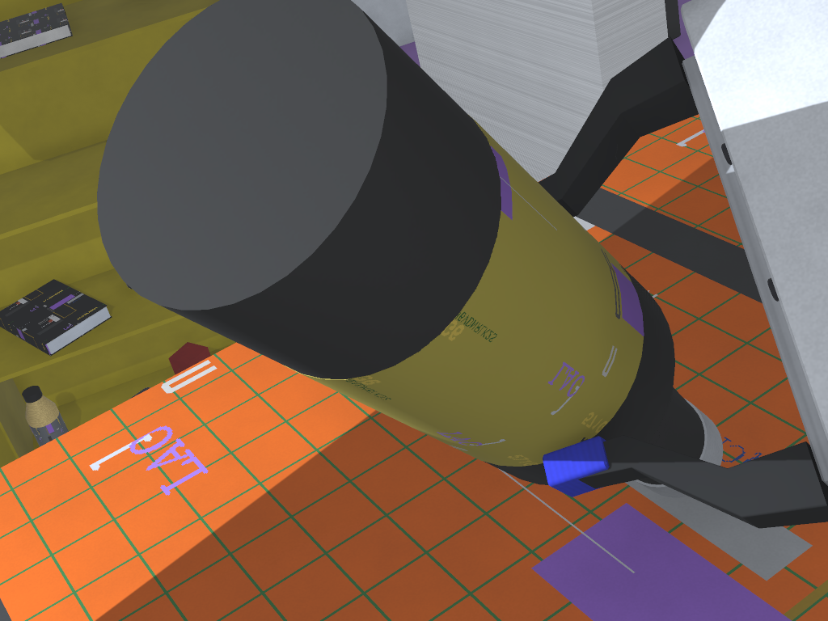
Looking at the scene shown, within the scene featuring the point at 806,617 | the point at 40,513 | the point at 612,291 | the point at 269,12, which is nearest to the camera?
the point at 269,12

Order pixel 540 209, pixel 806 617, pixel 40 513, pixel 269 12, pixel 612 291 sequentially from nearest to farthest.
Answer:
pixel 269 12, pixel 540 209, pixel 612 291, pixel 806 617, pixel 40 513

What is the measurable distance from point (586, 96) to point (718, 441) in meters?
0.925

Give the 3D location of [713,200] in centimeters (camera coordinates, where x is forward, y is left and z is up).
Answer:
(54.5, -13.9, 5.1)

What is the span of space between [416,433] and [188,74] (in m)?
0.262

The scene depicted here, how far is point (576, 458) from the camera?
0.866 feet

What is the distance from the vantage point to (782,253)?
23.7cm

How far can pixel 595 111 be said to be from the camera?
292mm

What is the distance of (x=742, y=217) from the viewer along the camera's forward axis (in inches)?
10.44

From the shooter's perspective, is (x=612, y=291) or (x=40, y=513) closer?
(x=612, y=291)

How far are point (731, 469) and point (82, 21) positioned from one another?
165.0 cm

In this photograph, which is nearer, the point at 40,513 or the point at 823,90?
the point at 823,90

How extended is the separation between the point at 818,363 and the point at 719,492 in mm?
37

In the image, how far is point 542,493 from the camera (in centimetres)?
40.8

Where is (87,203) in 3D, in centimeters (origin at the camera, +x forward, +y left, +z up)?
(174.9, 48.5, 15.9)

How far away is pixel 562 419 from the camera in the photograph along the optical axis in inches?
10.11

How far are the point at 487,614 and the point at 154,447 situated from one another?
0.567ft

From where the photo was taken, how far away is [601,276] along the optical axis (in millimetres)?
253

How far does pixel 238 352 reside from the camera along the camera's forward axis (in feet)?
1.714

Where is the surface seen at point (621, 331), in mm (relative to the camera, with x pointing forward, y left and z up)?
(261, -46, -5)

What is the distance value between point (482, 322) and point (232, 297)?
5.2cm

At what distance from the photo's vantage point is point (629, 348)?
10.43 inches

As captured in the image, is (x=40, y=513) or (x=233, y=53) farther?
(x=40, y=513)
